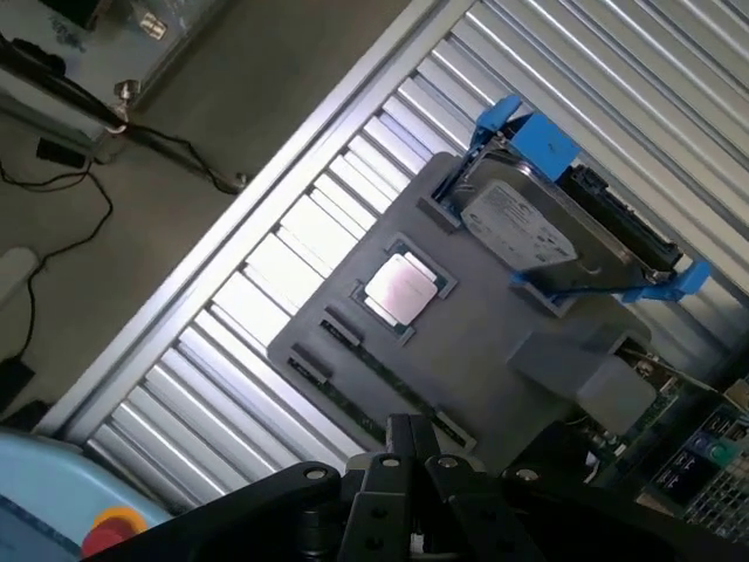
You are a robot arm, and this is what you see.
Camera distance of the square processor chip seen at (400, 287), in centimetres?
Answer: 33.3 centimetres
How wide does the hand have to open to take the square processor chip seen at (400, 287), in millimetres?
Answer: 43 millimetres
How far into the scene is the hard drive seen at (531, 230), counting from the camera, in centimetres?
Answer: 24.9 centimetres
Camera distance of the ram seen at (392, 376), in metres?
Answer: 0.347 metres
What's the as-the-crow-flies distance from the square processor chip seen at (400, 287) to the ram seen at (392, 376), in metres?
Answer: 0.068 metres
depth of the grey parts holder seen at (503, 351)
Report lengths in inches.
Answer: 13.6 inches
